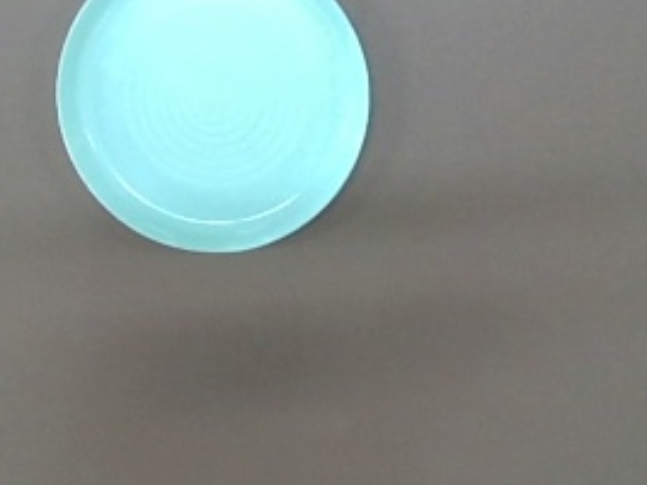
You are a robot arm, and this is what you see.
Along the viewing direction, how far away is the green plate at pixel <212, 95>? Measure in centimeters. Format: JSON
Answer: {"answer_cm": 56.5}
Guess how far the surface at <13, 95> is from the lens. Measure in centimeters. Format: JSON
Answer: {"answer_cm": 56.4}
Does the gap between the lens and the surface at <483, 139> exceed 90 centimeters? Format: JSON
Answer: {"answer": false}
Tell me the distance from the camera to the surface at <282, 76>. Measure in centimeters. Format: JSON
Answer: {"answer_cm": 56.3}
